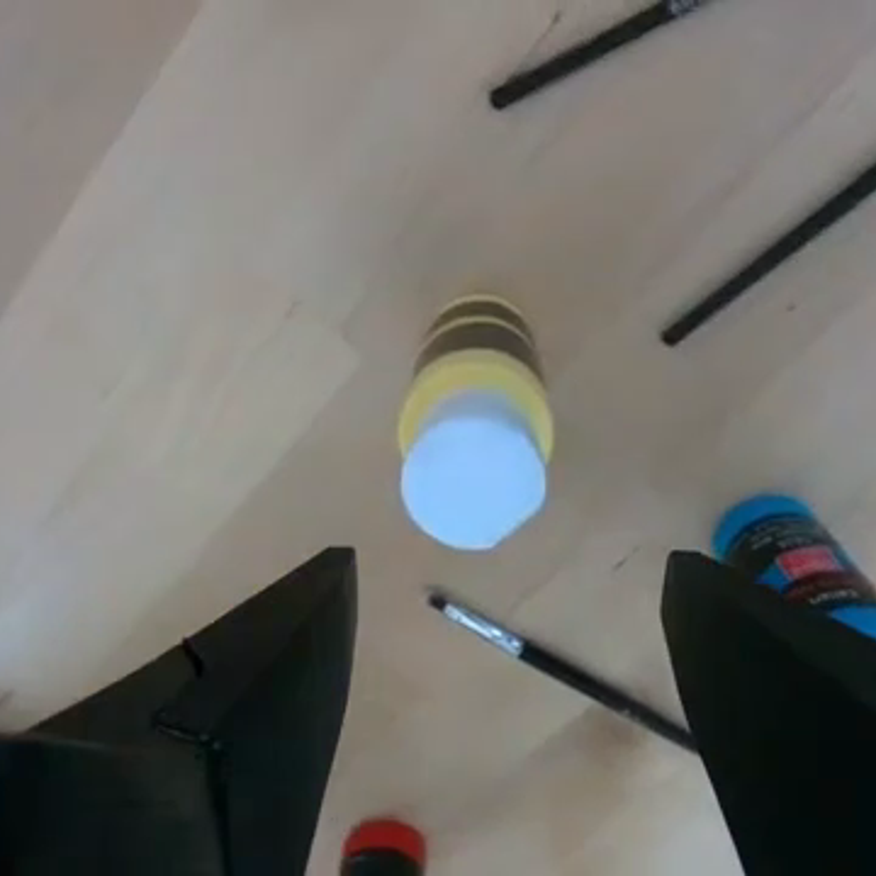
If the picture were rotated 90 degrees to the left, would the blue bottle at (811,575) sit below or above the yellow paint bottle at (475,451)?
above
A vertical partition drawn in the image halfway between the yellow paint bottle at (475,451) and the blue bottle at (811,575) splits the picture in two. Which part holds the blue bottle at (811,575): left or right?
right
